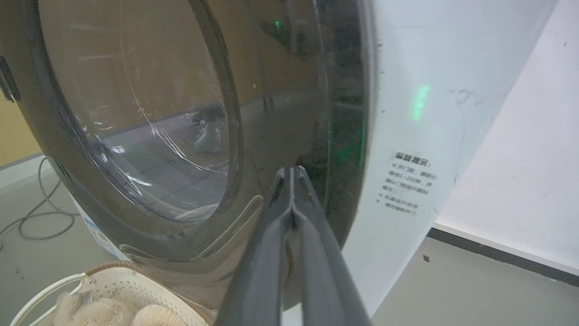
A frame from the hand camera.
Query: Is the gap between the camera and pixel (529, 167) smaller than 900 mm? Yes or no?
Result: yes
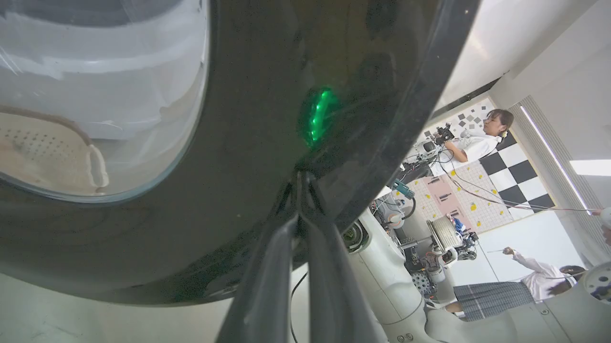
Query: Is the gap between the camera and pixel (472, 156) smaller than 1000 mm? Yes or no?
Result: no
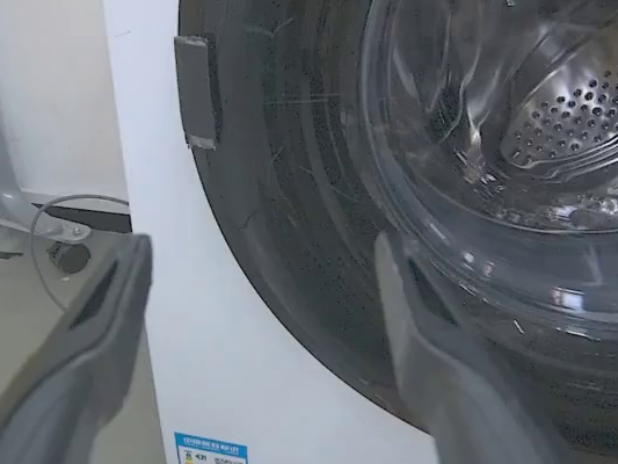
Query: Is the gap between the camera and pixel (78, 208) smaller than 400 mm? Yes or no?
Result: no
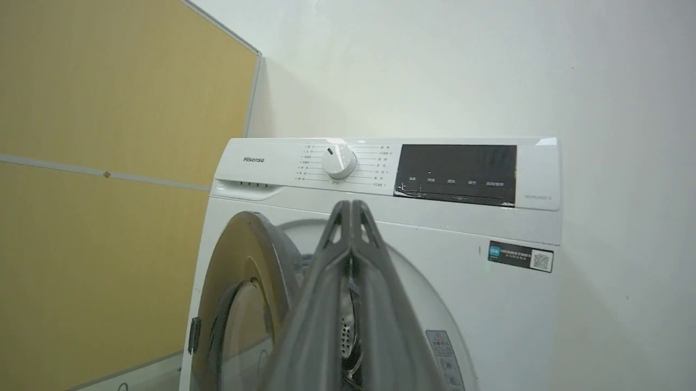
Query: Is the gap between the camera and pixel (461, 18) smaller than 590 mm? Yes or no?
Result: no
